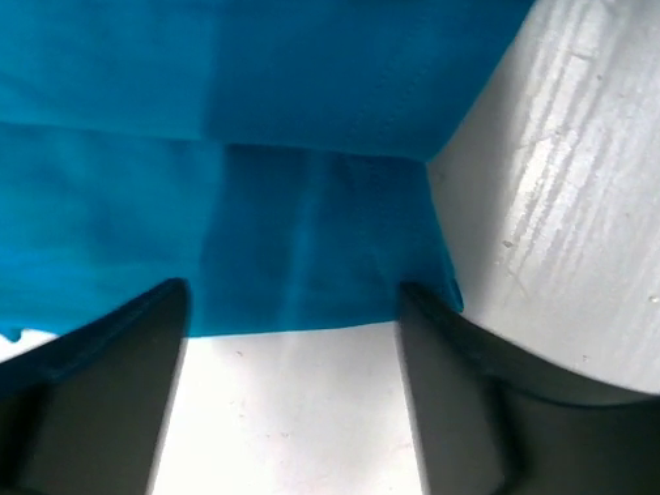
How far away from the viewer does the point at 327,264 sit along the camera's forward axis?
153 mm

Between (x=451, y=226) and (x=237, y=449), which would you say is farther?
(x=237, y=449)

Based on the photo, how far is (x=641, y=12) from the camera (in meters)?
0.112

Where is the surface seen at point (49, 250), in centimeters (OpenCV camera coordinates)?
(-9.4, 0.1, 16.7)

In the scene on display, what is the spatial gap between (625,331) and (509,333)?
0.032 metres

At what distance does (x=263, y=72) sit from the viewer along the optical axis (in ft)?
0.420

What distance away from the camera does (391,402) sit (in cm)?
17.7

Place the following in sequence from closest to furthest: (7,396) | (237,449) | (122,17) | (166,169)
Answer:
(7,396), (122,17), (166,169), (237,449)

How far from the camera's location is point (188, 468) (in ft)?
0.697

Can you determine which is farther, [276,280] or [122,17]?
[276,280]

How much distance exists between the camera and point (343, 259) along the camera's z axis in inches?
5.96

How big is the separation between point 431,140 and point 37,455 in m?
0.108

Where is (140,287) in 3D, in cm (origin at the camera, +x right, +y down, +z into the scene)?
(-6.4, 1.4, 17.0)

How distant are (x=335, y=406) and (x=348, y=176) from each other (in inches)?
3.40

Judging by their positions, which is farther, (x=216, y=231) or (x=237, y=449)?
(x=237, y=449)

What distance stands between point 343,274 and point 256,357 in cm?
4.8

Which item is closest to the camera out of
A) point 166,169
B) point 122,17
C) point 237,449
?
point 122,17

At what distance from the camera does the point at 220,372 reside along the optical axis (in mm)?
184

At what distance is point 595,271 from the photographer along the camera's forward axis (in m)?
0.142

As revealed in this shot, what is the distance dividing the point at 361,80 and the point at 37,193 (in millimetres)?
108

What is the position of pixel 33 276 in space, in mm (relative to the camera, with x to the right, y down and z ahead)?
(-103, 10, 172)

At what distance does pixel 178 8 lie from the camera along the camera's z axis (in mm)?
123
